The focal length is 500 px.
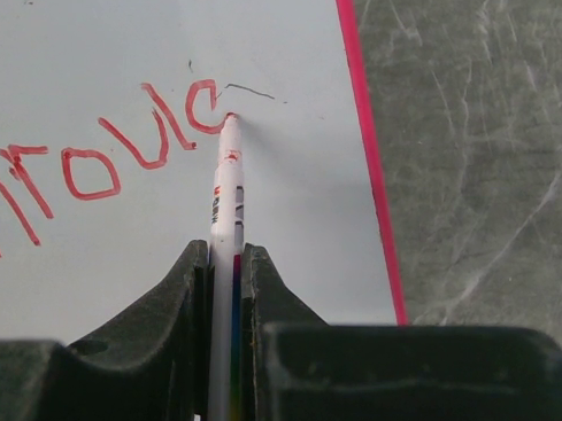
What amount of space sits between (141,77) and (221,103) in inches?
1.18

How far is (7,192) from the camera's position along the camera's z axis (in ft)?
0.578

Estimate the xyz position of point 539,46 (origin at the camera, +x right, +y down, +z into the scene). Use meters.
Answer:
(0.207, -0.132, 0.406)

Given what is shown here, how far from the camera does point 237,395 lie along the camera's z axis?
4.14 inches

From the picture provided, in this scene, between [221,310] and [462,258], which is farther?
[462,258]

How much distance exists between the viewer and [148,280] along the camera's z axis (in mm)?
219

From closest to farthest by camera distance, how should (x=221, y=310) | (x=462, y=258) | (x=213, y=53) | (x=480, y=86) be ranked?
(x=221, y=310) < (x=213, y=53) < (x=462, y=258) < (x=480, y=86)

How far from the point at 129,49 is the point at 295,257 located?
121mm

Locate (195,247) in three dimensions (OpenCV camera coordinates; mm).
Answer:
(-25, 11, 147)

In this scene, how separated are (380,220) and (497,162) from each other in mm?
190

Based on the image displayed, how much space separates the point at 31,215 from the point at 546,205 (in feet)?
1.135

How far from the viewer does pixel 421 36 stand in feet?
1.341

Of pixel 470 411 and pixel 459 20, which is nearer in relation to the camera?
pixel 470 411

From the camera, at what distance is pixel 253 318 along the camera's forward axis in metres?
0.092

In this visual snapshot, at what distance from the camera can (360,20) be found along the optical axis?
1.354 ft

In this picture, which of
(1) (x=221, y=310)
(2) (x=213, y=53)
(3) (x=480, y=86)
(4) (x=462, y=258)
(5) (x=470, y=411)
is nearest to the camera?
(5) (x=470, y=411)

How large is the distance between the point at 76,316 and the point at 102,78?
0.112 metres

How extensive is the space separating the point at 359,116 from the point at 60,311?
0.153 metres

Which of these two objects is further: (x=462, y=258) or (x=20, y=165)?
(x=462, y=258)

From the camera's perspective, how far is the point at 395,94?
0.396 meters

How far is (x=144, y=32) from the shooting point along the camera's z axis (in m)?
0.159

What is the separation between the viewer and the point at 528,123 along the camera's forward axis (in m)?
0.390

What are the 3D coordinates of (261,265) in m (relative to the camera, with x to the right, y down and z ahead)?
(-0.005, 0.014, 0.126)
